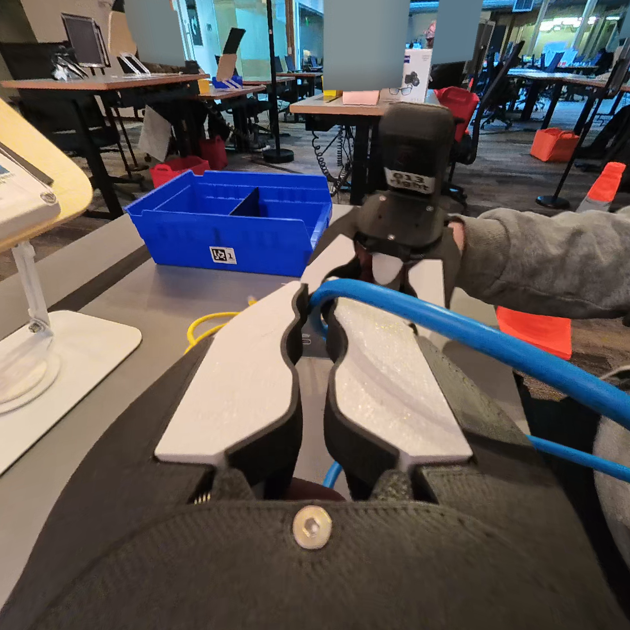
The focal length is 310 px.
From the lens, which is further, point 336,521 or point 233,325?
point 233,325

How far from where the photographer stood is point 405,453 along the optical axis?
0.064 meters

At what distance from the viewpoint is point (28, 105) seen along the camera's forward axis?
7.393ft

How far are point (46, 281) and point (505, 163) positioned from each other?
14.370ft

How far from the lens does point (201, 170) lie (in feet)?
8.728

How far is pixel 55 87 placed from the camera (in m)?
1.800

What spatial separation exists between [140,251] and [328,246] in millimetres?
465

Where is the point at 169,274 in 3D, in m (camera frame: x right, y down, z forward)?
(-0.241, -0.068, 0.517)

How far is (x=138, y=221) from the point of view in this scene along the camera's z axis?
1.578 ft

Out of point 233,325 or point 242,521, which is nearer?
point 242,521

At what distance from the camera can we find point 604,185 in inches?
40.81

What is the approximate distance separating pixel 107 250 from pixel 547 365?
687mm

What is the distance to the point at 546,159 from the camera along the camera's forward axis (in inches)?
142.93

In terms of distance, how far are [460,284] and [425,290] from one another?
0.145m

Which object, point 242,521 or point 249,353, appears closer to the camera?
point 242,521

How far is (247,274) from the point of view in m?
0.515

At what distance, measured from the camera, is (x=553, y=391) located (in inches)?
46.81

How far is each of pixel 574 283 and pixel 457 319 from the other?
1.141ft

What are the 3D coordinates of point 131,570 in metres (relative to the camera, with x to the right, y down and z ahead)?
(-0.026, 0.036, 0.045)

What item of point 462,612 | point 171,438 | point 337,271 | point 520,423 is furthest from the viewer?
point 520,423

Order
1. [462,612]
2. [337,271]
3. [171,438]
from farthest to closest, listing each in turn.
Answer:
[337,271]
[171,438]
[462,612]

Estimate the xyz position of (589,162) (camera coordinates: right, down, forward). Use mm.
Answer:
(3125, -1745, 3568)

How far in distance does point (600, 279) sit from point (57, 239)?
2787 millimetres
